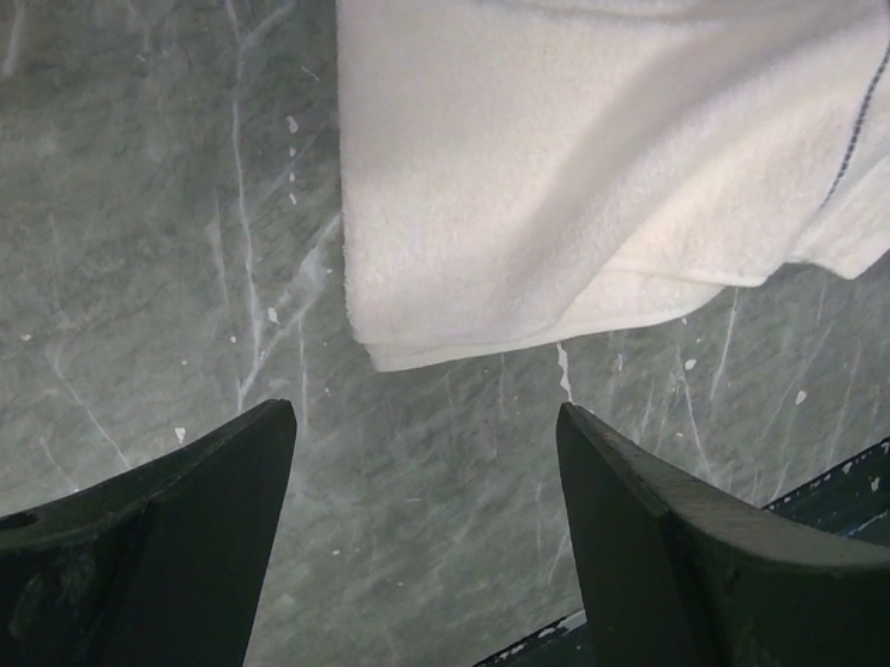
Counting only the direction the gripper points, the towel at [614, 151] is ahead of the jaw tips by 6.3 inches.
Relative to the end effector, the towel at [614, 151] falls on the right.
